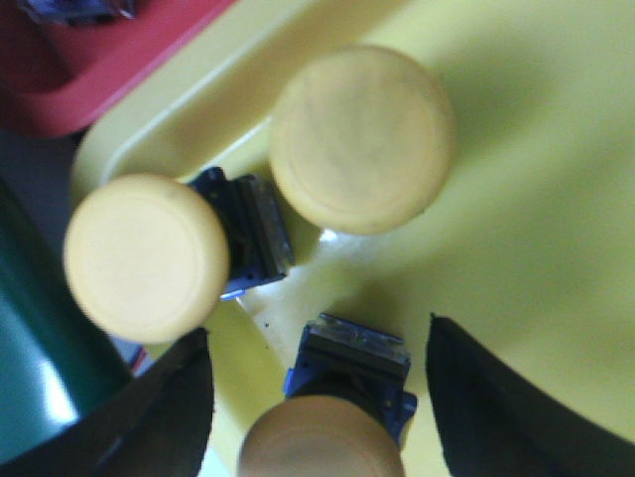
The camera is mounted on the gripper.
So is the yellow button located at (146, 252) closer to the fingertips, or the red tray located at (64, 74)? the yellow button
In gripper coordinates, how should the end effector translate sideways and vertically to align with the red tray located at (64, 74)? 9.8 cm left, 6.0 cm up
